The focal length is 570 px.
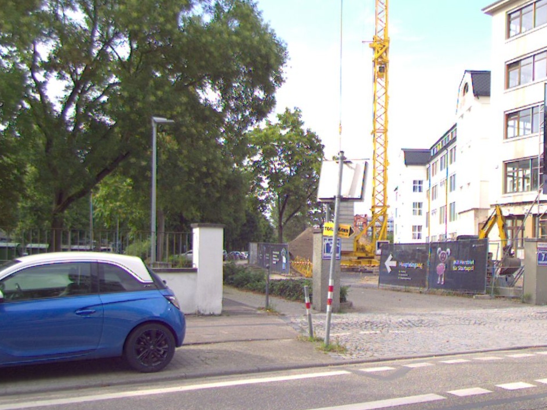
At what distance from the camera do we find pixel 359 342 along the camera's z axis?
9294 millimetres

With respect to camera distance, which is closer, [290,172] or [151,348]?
[151,348]

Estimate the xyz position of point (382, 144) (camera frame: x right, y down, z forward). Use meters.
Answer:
(8.17, -4.33, 42.38)

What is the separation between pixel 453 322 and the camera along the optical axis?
39.8ft

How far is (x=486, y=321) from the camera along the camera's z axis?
1251cm

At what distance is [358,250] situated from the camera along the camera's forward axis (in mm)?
41763

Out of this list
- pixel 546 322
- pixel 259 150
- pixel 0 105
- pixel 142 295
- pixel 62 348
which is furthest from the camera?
pixel 259 150

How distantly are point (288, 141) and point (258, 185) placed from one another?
3.92m

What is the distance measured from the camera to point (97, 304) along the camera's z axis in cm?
717

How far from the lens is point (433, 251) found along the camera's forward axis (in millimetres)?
21653

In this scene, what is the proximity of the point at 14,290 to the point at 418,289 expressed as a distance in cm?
1657

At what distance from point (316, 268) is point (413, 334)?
3848mm

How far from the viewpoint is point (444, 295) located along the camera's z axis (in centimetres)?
1822

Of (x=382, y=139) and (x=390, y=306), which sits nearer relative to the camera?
(x=390, y=306)

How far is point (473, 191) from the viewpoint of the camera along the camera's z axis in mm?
56738

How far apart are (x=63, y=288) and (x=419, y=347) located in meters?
5.47

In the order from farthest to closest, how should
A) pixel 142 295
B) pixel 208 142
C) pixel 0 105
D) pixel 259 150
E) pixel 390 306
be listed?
1. pixel 259 150
2. pixel 208 142
3. pixel 0 105
4. pixel 390 306
5. pixel 142 295

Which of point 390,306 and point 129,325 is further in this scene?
point 390,306

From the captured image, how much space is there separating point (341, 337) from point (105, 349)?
4191 mm

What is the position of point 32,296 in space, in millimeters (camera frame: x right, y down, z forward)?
(-2805, 1045, 6940)

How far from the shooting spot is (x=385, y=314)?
12.9 m

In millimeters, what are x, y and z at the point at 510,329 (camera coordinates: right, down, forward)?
(5016, 2526, 11518)

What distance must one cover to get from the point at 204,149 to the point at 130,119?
2.53 metres
